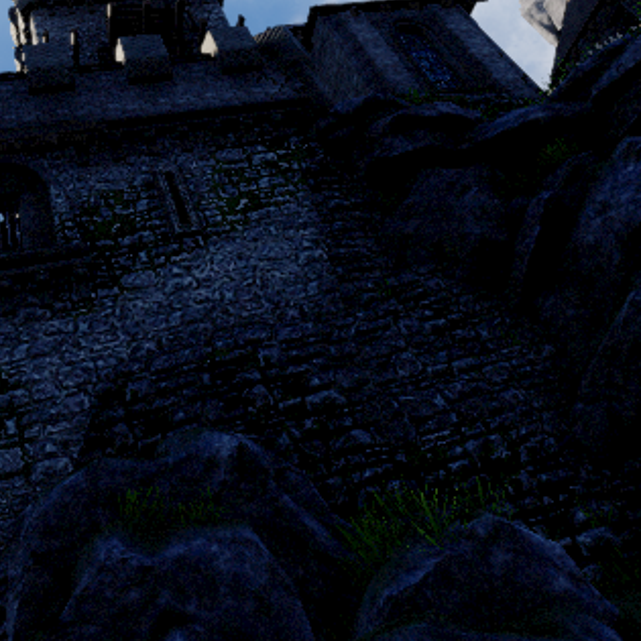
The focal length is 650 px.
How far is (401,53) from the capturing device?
2244cm

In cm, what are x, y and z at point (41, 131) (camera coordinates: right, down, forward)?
(-739, -500, 1576)

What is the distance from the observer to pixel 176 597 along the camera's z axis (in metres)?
8.58

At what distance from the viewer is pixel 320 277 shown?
16633mm

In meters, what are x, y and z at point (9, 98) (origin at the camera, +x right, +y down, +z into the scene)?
(-8.97, -6.36, 16.81)

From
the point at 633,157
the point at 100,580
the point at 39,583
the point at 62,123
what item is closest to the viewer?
the point at 100,580

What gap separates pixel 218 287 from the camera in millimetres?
15731

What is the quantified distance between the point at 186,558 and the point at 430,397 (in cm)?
733

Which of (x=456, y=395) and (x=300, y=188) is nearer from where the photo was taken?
(x=456, y=395)

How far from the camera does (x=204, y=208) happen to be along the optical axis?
55.4 feet

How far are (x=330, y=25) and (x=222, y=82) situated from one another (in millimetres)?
5802

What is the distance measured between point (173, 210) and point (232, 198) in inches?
68.9

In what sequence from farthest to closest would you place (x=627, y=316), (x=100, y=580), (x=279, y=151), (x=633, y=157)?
(x=279, y=151)
(x=633, y=157)
(x=627, y=316)
(x=100, y=580)

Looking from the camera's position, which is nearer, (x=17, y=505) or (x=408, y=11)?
(x=17, y=505)

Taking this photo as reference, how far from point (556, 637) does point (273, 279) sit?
385 inches

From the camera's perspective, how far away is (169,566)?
8.77 m

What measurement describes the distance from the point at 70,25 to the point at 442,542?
28.4 metres

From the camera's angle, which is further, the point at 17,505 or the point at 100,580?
the point at 17,505

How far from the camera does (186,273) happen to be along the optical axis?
15710 millimetres

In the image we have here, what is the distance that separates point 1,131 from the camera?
15.9 metres

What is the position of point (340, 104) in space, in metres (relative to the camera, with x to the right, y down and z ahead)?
(0.59, -6.41, 18.84)

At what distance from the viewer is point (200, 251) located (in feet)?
53.0

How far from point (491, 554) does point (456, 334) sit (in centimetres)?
684
